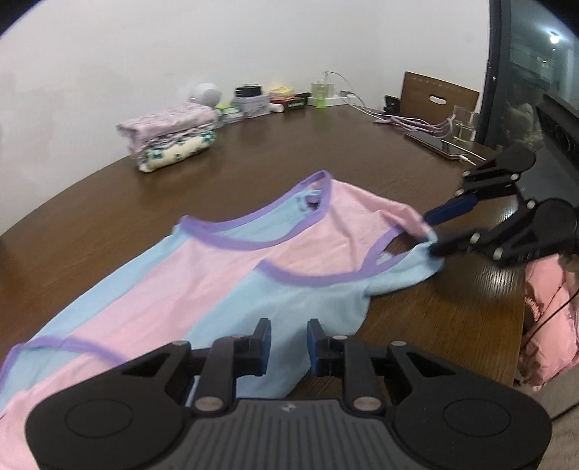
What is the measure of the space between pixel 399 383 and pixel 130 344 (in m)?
0.203

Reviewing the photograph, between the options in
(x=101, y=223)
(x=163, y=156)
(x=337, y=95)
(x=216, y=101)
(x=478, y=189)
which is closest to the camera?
(x=478, y=189)

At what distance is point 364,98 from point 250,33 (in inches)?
30.30

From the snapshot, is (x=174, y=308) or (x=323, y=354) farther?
(x=174, y=308)

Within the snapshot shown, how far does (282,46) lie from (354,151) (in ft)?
1.937

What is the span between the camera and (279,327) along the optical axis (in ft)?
0.629

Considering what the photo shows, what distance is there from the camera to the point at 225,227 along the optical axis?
29.1 cm

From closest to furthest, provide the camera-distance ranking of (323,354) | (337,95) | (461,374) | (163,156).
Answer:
(461,374) → (323,354) → (163,156) → (337,95)

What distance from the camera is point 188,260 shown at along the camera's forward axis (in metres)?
0.255

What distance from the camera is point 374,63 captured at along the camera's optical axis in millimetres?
1123

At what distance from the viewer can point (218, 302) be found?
0.215 metres

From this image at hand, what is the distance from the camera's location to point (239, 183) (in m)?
0.388

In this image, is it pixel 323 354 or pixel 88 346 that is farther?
pixel 88 346

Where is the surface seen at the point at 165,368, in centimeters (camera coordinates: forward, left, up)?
(7.5, 4.0, -3.5)

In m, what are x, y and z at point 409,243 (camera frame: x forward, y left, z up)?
(0.274, -0.131, 0.016)

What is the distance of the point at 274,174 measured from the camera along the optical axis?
408 millimetres

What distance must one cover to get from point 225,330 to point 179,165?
0.391 m

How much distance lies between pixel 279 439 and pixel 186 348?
60 mm

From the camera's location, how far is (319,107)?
82.0 cm

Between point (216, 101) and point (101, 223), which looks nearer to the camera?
point (101, 223)

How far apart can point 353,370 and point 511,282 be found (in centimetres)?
28.2

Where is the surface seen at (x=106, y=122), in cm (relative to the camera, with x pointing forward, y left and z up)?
(48.1, 44.2, 33.1)

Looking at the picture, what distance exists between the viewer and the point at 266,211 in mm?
317
